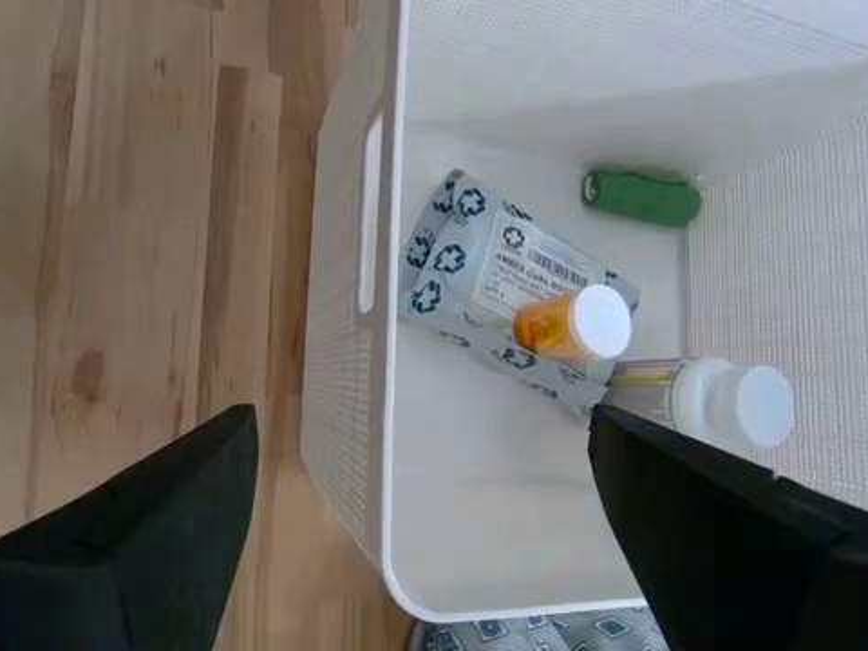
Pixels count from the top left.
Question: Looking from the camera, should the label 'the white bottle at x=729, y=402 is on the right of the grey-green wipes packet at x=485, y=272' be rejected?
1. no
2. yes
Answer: 1.

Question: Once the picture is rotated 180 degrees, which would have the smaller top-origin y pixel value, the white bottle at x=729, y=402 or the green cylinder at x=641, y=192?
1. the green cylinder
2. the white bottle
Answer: 2.

